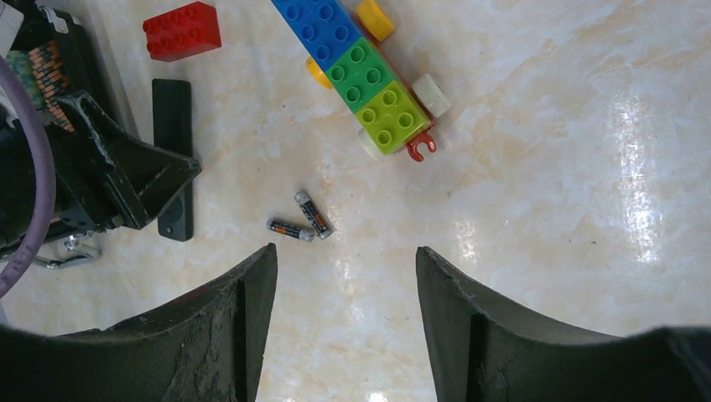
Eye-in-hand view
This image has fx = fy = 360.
Work out how far point [575, 293] is from the camera's viewpoint.
1: 18 inches
2: 9 inches
=> 2
What is the direct line distance between point [547, 353] and point [318, 130]?
1: 5 inches
2: 3 inches
3: 10 inches
4: 2 inches
=> 3
Point [670, 302] vs point [498, 381]: how much deeper into the scene is the first? Round it.
=> 6 inches
What depth does the camera see point [469, 136] at?
1: 10 inches
2: 6 inches
=> 1
What's the z-distance of point [89, 54] from the camera?
1: 26 inches
2: 50 inches
3: 14 inches
4: 95 inches
=> 3
What distance separates point [318, 130] from the camera?
1: 22 inches
2: 82 inches
3: 11 inches
4: 42 inches
=> 3
How far from point [670, 302] is point [575, 293]?
1: 3 inches
2: 2 inches
=> 2
